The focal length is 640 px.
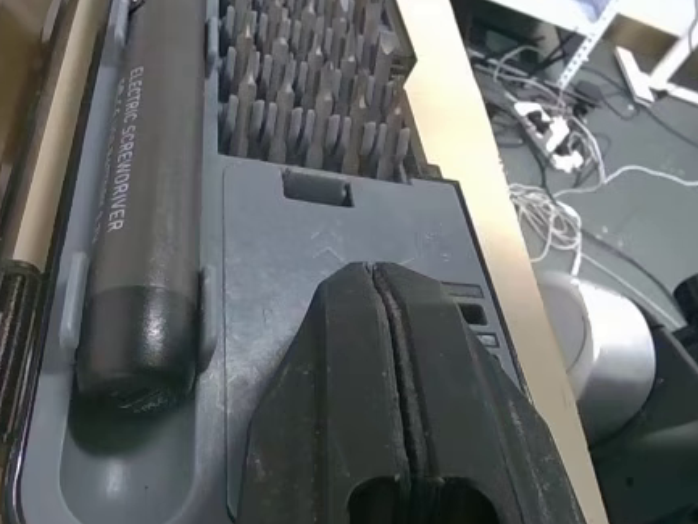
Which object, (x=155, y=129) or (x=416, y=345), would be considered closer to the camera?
(x=416, y=345)

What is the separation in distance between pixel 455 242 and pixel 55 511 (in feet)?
0.281

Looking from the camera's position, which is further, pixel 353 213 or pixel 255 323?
pixel 353 213

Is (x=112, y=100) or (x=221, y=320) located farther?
(x=112, y=100)

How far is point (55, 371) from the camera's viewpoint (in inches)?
3.43

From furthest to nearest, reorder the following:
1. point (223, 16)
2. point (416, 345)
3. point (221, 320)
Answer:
point (223, 16) > point (221, 320) > point (416, 345)

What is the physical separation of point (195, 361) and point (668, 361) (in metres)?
0.261

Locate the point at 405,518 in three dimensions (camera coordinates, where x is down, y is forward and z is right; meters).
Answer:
(0.023, 0.059, 0.005)

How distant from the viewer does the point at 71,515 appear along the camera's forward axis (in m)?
0.078

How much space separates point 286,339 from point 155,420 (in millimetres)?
24

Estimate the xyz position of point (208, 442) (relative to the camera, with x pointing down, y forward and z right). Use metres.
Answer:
(0.025, 0.088, -0.019)

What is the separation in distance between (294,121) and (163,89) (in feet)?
0.097

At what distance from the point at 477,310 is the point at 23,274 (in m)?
0.078

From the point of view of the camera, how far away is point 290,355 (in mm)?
81

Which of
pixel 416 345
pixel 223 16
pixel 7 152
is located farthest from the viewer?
pixel 223 16

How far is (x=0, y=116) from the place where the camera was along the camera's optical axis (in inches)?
4.87

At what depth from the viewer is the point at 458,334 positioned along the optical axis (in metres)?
0.074

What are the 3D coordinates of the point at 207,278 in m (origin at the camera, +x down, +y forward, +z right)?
(0.002, 0.095, -0.021)

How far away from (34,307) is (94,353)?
1.7 cm

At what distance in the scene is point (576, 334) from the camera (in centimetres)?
29.0

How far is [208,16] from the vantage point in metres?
0.141

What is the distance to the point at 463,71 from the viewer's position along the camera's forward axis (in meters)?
0.213

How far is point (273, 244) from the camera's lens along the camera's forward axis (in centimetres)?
11.3
